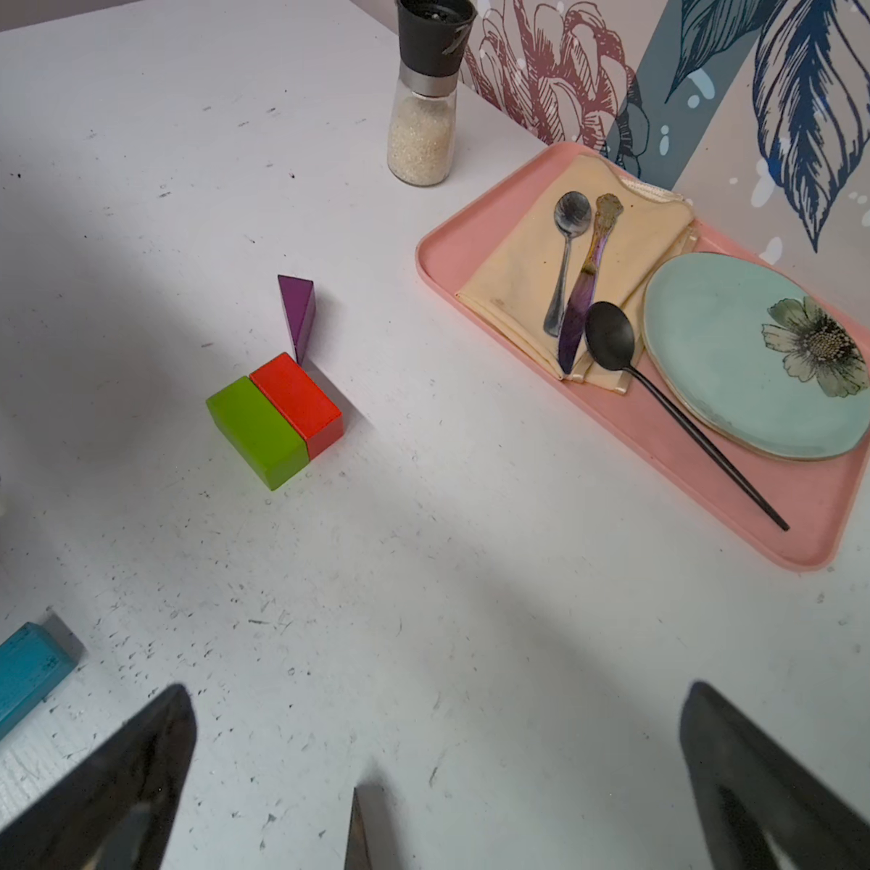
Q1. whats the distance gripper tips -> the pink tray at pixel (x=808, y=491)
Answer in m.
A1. 0.391 m

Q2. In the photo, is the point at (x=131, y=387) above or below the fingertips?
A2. above

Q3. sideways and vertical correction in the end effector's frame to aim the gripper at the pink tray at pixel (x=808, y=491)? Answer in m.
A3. 0.276 m right / 0.115 m down

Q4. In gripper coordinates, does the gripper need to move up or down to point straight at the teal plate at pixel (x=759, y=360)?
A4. down

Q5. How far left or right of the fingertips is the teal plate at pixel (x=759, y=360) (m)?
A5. 0.269 m right

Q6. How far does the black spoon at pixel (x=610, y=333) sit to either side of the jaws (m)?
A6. 0.134 m right

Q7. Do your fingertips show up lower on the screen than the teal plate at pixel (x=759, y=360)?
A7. yes

